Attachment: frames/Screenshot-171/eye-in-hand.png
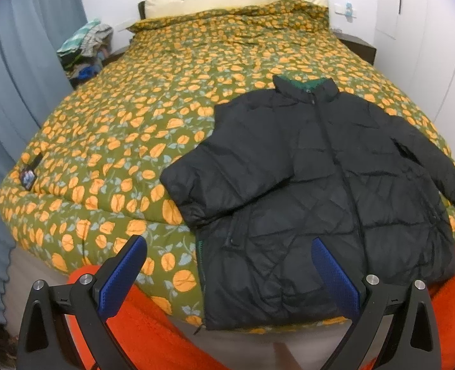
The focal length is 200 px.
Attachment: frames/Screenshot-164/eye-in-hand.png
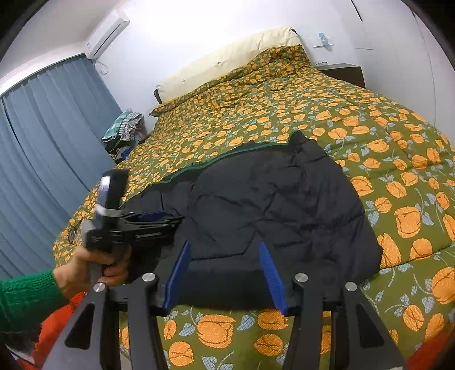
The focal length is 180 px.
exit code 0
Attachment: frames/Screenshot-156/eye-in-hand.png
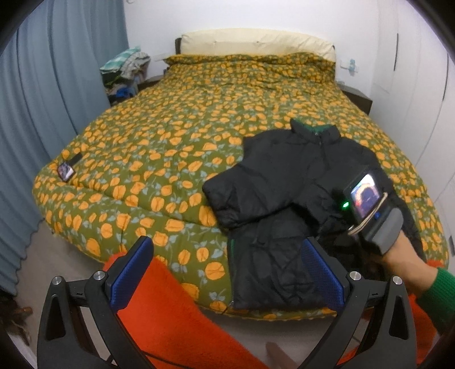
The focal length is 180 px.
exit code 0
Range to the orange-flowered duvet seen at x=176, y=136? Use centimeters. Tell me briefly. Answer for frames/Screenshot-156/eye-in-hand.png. It's about 61.3 cm away.
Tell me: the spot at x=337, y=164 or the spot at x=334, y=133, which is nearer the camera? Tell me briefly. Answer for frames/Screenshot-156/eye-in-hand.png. The spot at x=337, y=164.
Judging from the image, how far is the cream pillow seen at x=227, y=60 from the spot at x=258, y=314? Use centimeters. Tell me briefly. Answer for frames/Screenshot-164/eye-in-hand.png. 175.9 cm or so.
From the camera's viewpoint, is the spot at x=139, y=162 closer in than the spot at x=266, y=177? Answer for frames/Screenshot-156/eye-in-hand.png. no
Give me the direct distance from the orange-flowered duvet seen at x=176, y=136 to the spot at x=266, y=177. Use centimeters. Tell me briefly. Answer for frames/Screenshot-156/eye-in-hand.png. Looks like 39.6 cm.
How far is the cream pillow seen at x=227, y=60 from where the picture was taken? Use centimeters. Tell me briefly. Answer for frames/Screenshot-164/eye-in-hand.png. Estimated at 125.3 cm.
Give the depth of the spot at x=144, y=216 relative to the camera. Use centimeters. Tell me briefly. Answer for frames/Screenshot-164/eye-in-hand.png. 29.2 cm or so.
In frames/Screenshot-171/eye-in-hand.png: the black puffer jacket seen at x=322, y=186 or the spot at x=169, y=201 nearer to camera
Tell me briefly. The black puffer jacket seen at x=322, y=186 is nearer the lens.
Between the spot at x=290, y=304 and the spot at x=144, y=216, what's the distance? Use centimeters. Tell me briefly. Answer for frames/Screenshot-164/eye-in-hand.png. roughly 29.0 cm
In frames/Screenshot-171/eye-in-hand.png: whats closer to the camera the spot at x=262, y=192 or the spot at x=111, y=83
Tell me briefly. The nearer one is the spot at x=262, y=192.
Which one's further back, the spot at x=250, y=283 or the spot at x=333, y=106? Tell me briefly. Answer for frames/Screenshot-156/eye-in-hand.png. The spot at x=333, y=106 is more distant.
